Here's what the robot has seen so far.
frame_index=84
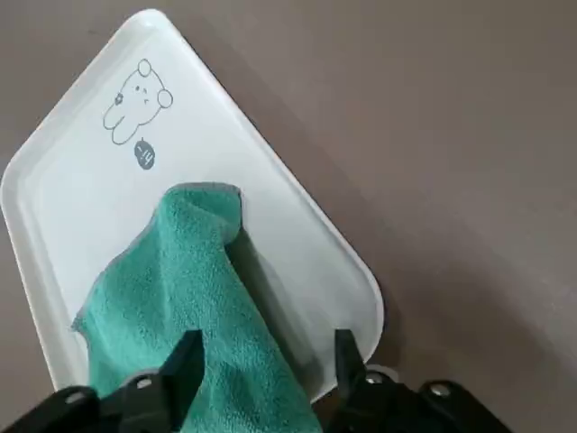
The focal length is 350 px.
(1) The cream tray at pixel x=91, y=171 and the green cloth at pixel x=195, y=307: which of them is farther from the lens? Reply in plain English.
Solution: Farther: the cream tray
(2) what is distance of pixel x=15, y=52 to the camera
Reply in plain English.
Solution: Approximately 36.6 centimetres.
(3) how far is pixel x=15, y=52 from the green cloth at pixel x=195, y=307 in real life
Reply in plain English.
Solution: Around 38.5 centimetres, point to point.
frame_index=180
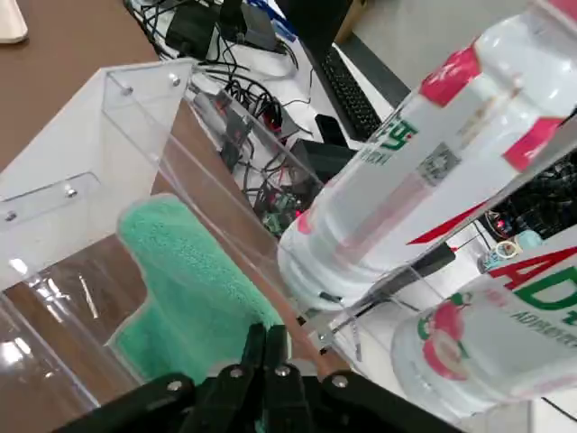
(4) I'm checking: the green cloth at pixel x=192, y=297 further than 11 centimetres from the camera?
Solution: yep
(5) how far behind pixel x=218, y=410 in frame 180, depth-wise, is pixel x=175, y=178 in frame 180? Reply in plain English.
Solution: Approximately 14.5 centimetres.
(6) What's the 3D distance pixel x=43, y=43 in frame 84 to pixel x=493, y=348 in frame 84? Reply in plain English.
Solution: That's roughly 45.2 centimetres.
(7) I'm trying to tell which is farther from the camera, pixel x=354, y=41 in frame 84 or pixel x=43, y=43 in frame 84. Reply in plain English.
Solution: Pixel x=43, y=43 in frame 84 sits farther back.
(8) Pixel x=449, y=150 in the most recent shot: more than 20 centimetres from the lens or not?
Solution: nope
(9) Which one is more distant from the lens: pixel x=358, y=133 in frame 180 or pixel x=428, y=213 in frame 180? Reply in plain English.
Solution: Pixel x=358, y=133 in frame 180.
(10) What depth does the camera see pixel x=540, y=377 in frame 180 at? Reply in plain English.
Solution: Pixel x=540, y=377 in frame 180 sits about 16.0 centimetres away.
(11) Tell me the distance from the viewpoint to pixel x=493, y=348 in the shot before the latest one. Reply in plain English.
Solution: The depth is 14.9 centimetres.
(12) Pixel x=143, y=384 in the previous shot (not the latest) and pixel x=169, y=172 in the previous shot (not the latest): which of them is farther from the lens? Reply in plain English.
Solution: Pixel x=169, y=172 in the previous shot (not the latest) sits farther back.
